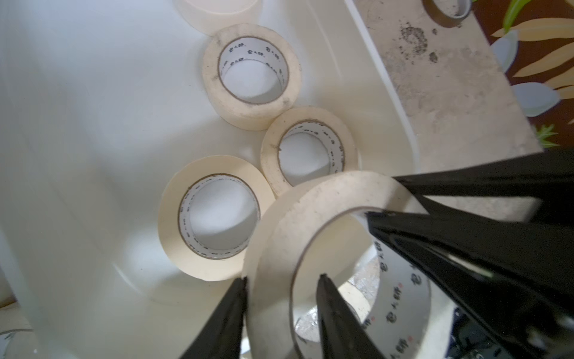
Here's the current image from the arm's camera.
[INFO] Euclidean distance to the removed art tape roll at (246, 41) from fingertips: 25.3 centimetres
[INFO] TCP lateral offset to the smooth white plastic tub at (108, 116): left by 19.9 centimetres
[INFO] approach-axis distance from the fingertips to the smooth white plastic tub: 16.9 centimetres
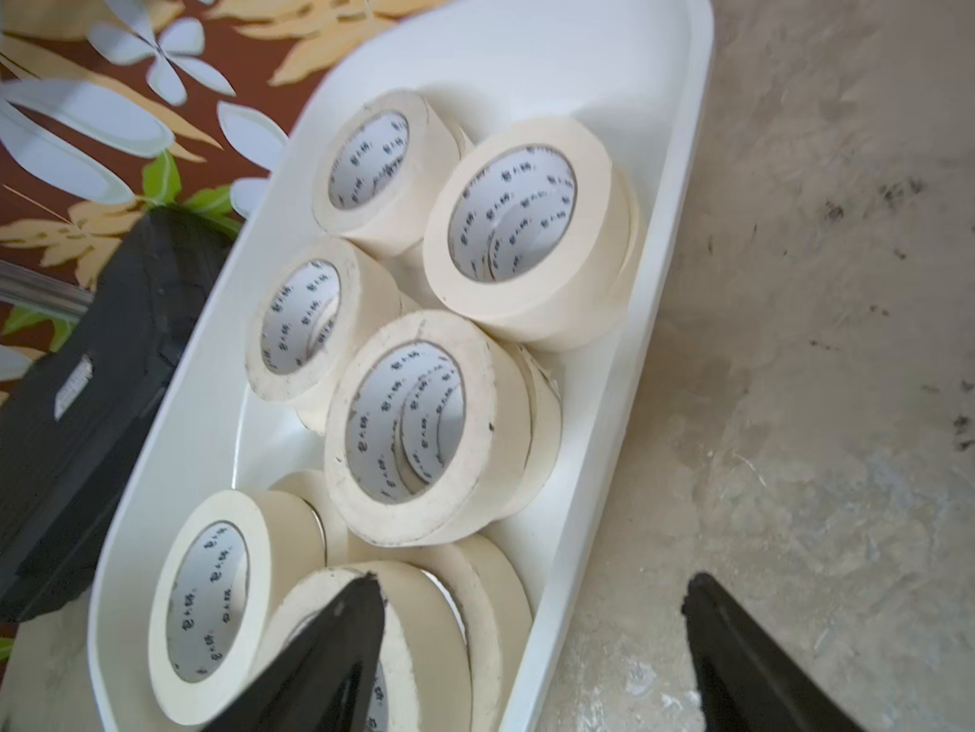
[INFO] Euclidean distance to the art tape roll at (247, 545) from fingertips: 23.2 centimetres
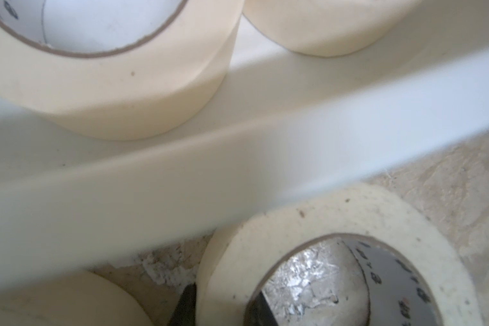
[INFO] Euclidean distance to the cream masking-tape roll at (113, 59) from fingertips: 9.8 centimetres
